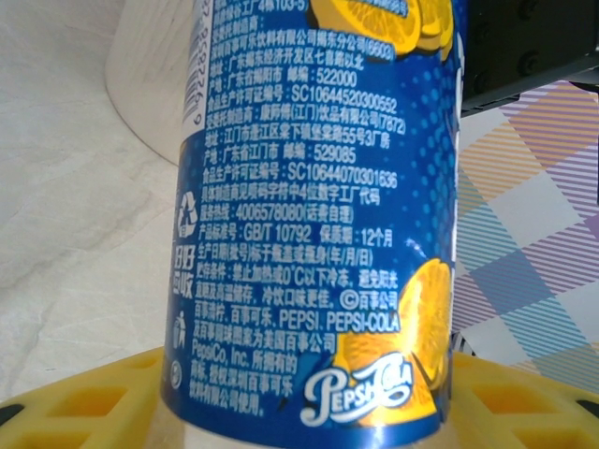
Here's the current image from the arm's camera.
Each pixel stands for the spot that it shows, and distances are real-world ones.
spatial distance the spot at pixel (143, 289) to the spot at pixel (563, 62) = 30.8 cm
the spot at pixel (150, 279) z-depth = 31.8 cm
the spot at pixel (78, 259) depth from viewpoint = 28.6 cm
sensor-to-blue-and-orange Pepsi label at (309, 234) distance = 5.8 cm
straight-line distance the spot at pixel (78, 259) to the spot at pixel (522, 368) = 67.9 cm
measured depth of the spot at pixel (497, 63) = 10.8 cm
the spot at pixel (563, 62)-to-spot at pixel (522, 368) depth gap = 52.3 cm
